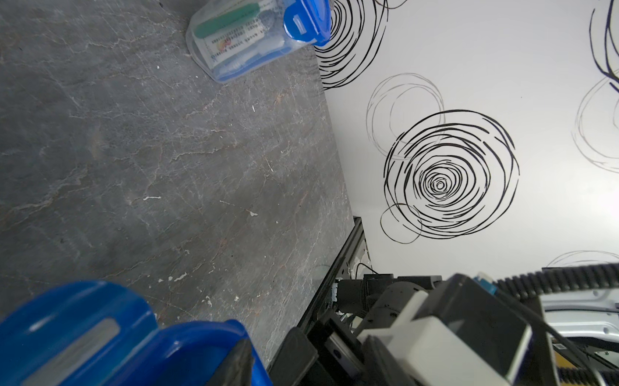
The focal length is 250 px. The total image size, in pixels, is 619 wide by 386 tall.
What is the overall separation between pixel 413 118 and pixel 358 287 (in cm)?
43.0

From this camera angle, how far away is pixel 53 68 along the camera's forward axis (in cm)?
17.4

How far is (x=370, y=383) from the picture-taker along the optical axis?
8.3 cm

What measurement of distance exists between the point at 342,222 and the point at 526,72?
0.501m

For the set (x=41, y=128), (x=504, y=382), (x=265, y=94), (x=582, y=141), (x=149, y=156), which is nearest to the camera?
(x=504, y=382)

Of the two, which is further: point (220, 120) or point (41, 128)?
point (220, 120)

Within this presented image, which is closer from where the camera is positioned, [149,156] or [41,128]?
[41,128]

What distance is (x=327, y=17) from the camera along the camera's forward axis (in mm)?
269

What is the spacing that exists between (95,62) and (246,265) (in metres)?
0.232

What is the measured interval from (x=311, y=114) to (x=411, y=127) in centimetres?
27.8

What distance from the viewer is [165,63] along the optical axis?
25.5 centimetres

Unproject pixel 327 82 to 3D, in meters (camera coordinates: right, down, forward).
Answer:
(0.051, -0.289, 0.704)

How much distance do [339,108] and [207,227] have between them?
1.800 feet

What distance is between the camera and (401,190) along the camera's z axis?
70.5cm

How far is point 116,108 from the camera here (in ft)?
0.676

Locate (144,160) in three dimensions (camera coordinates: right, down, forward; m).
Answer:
(-0.146, -0.027, 0.219)

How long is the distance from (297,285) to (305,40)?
0.325m

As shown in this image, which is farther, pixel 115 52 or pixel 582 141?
pixel 582 141

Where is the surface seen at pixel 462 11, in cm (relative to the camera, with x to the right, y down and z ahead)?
(33.5, -37.3, 56.2)

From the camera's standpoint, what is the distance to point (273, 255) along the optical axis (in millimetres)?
360

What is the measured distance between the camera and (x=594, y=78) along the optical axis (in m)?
0.510

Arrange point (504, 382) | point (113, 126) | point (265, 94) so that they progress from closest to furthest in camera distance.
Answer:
point (504, 382)
point (113, 126)
point (265, 94)

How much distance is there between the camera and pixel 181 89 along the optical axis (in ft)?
0.873
